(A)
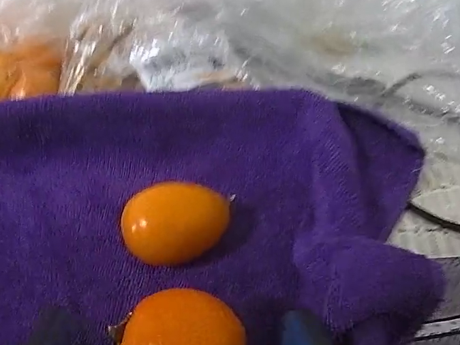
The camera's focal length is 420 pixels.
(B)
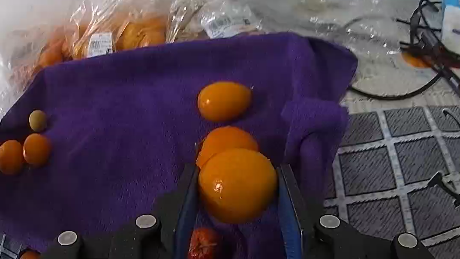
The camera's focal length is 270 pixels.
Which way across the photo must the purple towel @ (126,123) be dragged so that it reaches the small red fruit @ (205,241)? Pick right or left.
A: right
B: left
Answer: A
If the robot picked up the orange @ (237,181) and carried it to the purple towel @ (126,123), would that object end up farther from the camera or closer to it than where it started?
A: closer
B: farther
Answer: B
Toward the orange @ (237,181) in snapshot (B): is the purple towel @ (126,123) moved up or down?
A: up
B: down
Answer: B
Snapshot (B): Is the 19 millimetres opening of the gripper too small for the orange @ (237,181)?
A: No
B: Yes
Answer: B
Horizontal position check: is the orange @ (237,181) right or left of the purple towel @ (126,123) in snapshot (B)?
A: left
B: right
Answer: B
